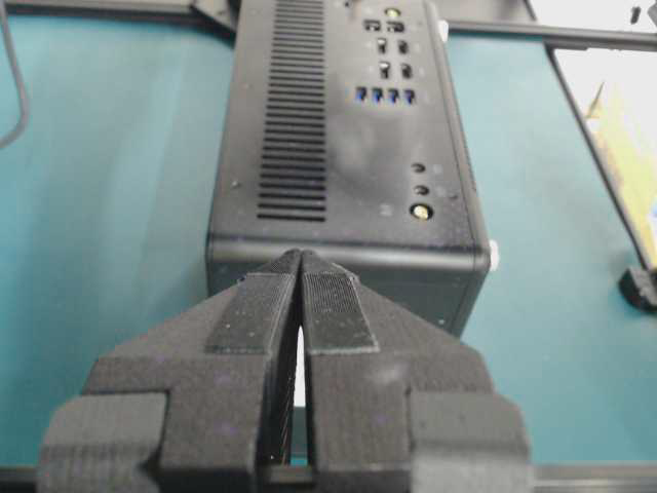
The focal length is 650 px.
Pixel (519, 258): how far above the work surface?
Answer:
0.0 centimetres
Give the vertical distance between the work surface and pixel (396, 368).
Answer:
32.7 centimetres
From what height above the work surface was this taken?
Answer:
38.8 centimetres
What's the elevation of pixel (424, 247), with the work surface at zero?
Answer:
18.9 centimetres
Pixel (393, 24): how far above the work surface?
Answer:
18.9 centimetres
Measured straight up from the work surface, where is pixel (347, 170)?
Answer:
19.0 centimetres
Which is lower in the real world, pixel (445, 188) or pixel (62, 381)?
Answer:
Pixel (62, 381)
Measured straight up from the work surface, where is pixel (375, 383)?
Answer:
32.7 centimetres
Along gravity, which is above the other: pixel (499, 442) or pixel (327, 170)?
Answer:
Pixel (499, 442)
